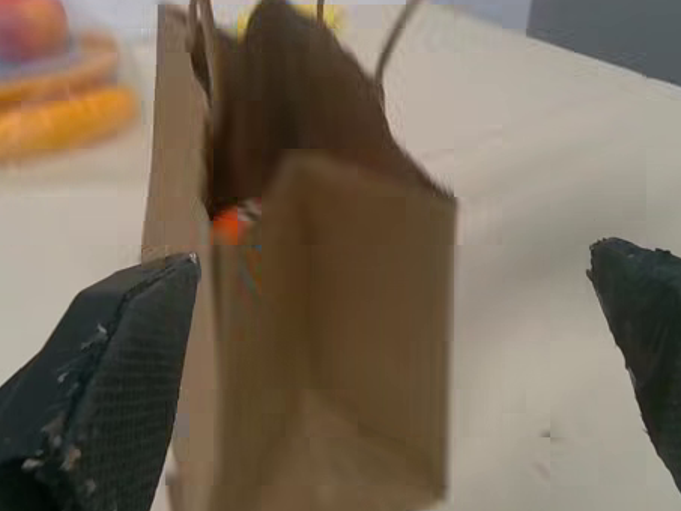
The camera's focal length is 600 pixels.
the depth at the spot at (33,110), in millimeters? Roughly 437 mm from the viewpoint.
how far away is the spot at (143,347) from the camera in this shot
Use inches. 3.0 in from the camera.
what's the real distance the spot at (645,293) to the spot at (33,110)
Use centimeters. About 45.8 cm, straight-line.
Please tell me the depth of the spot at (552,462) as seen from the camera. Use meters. Roughly 0.245 m.
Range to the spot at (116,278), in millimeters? 87 mm or so.
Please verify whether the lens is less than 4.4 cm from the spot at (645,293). no
